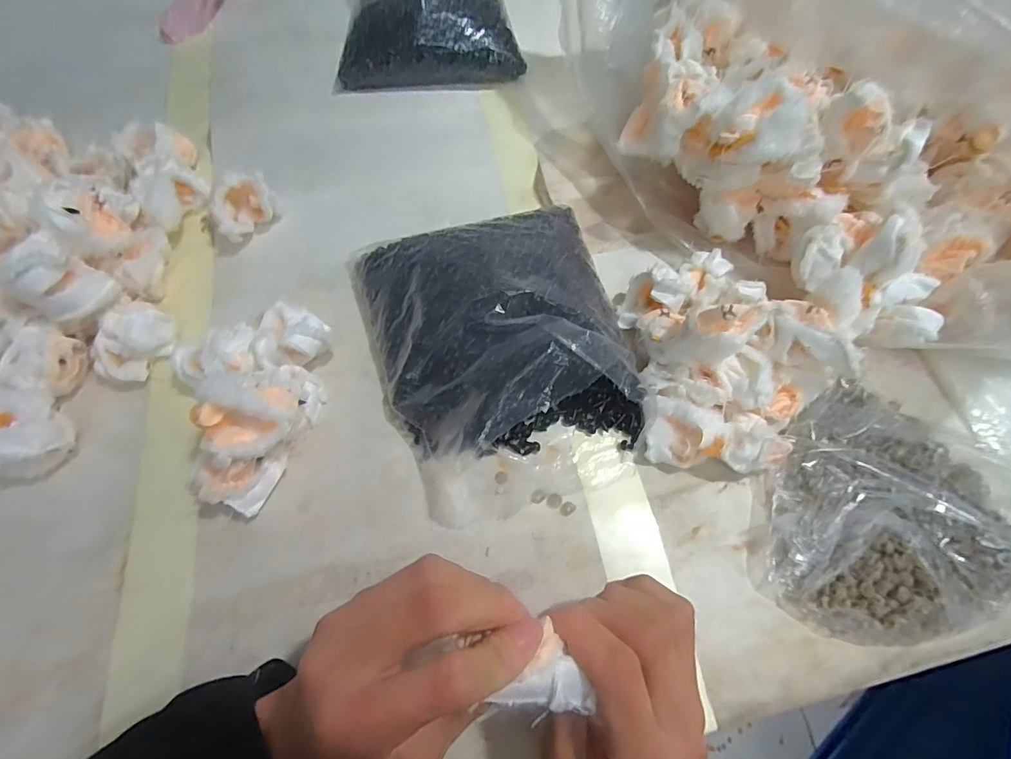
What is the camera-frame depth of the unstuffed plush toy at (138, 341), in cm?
35.7
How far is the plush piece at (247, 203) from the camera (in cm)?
41.4
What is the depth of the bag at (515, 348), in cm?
35.4
